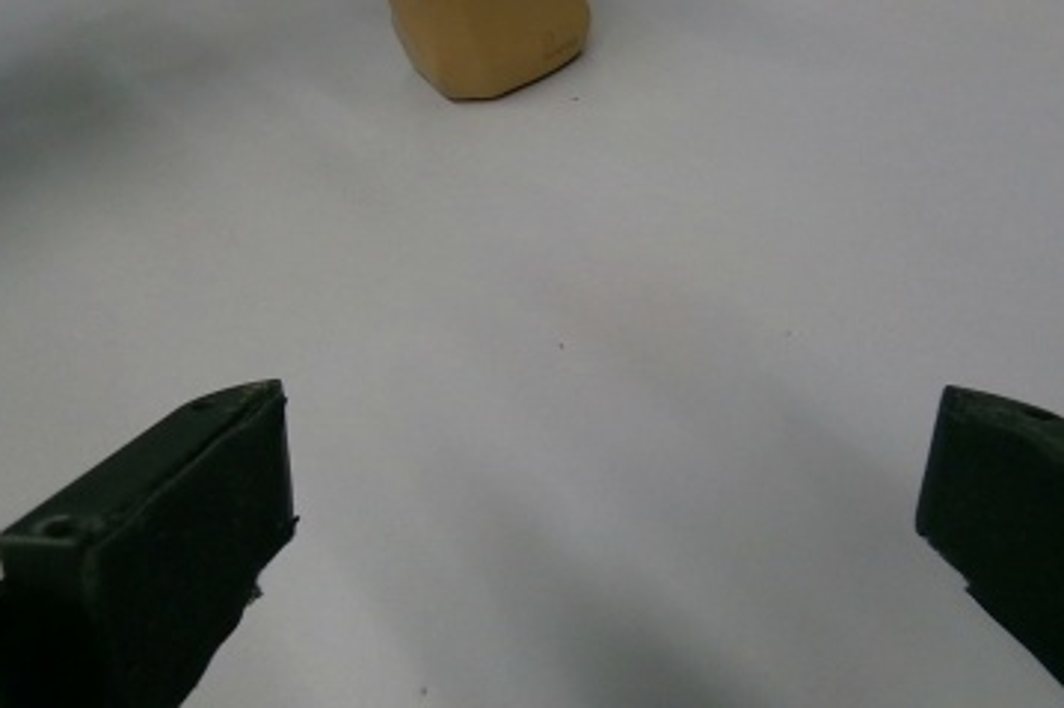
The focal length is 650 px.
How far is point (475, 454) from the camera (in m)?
0.176
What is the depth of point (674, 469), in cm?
16.5
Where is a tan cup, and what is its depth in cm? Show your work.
Position in the image: (484, 42)
Edge pixels: (407, 48), (582, 48)
Size in pixels = 582 − 407 = 175 px
Real size ≈ 7.4 cm
Depth = focal length × real size / size in pixels = 650 × 7.4 / 175 = 27.5 cm
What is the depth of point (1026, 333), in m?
0.173
